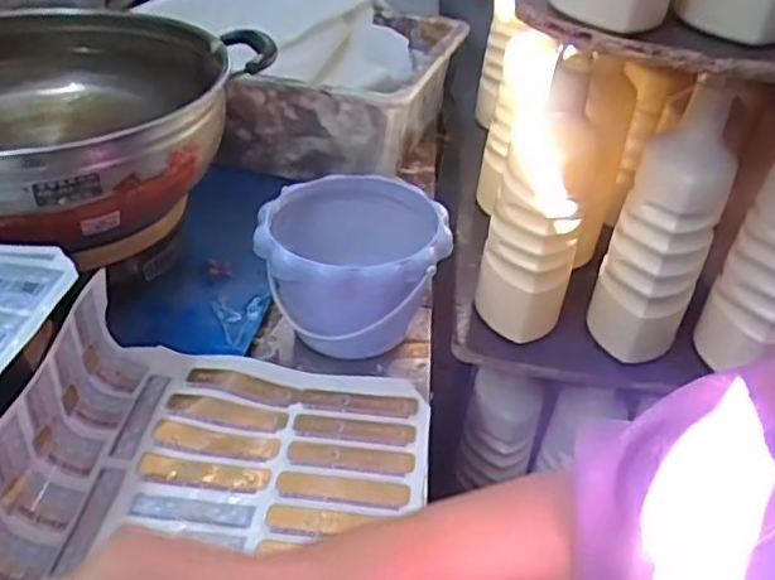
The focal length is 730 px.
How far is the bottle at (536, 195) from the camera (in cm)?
57.7
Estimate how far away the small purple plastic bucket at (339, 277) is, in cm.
63.9
